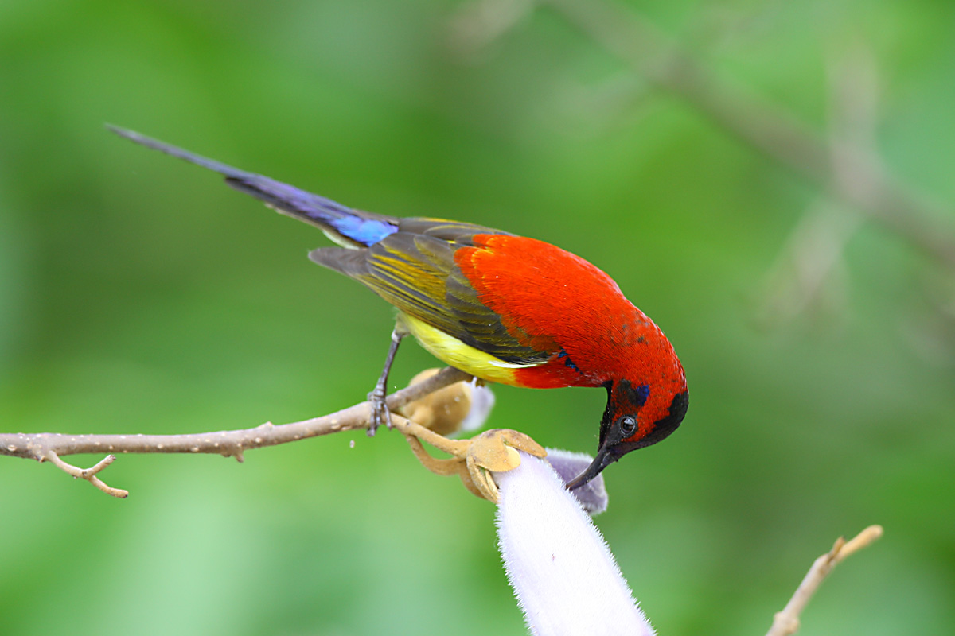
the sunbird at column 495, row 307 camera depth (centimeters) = 21.8
